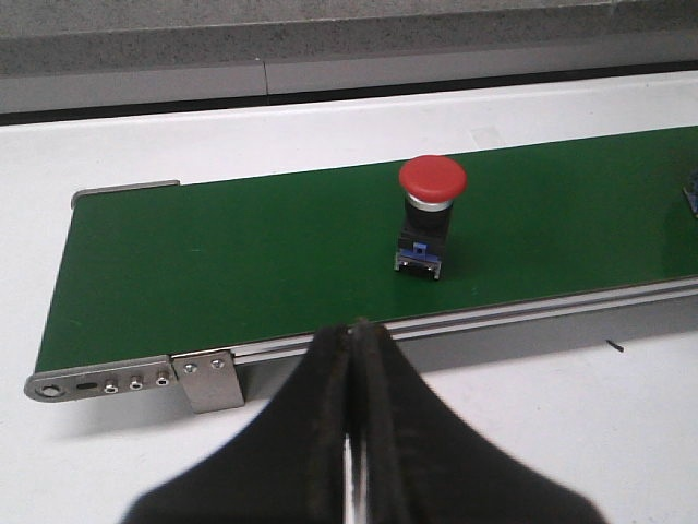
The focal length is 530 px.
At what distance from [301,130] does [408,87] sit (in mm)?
144

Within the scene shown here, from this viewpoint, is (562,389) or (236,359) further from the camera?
(562,389)

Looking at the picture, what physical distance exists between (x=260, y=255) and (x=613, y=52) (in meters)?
0.507

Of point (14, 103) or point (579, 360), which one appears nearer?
point (579, 360)

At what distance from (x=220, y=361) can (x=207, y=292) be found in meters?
0.048

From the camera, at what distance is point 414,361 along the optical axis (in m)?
0.391

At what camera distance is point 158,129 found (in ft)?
1.888

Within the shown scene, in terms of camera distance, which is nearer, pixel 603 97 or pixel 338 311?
pixel 338 311

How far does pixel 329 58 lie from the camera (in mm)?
581

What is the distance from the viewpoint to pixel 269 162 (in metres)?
0.542

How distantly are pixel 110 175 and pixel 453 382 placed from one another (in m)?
0.377

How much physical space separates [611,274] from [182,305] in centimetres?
27.8

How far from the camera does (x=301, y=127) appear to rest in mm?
583

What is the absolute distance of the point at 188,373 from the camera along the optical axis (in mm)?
323

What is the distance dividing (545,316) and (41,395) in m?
0.311

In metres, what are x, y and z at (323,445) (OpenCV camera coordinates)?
(-0.004, 0.028, 0.072)

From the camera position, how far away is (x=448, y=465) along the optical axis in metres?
0.067

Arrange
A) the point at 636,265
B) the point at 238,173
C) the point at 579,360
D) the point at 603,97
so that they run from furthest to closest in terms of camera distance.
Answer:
the point at 603,97
the point at 238,173
the point at 579,360
the point at 636,265

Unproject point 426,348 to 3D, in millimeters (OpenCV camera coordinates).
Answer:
(57, 83, 398)

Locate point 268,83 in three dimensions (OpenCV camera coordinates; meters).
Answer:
(-0.090, -0.172, 0.598)

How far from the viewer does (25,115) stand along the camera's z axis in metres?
0.585

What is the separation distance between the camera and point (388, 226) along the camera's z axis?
38.4 centimetres

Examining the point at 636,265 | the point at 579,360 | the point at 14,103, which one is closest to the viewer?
the point at 636,265
